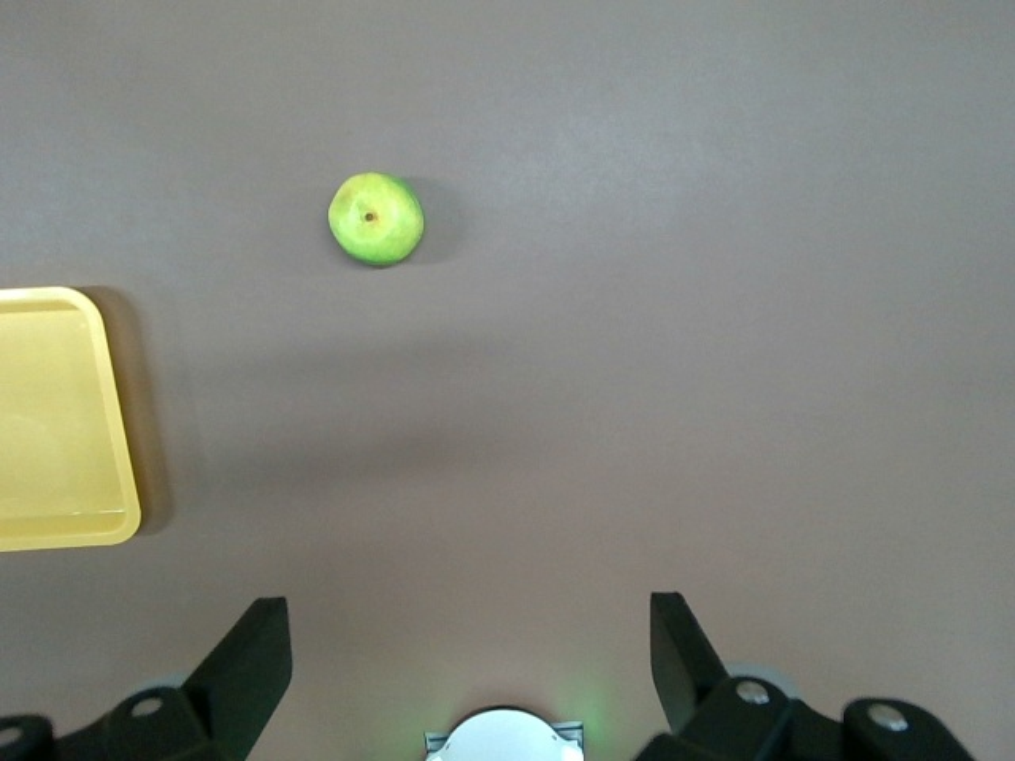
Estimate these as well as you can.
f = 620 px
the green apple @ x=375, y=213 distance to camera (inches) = 21
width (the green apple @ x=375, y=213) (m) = 0.08
